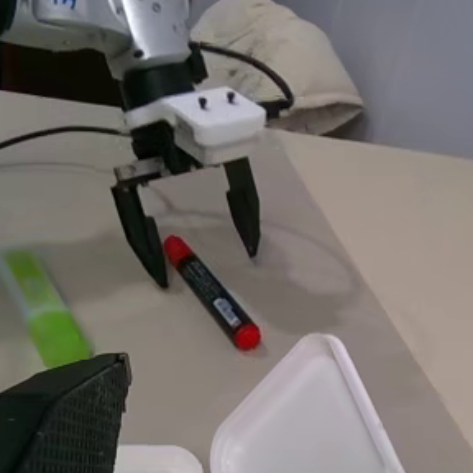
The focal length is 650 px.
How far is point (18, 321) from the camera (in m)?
0.382
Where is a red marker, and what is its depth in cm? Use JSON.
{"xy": [245, 334], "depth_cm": 40.8}
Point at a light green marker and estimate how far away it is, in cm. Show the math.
Pixel: (55, 332)
Edge pixels: (23, 315), (60, 296)
Size in pixels = sqrt((60 - 23)^2 + (315 - 296)^2) = 42 px
True size ≈ 2.4 cm
Depth = focal length * true size / size in pixels = 650 * 2.4 / 42 = 37.1 cm
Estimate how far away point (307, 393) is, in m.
0.275
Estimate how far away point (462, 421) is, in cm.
42.8
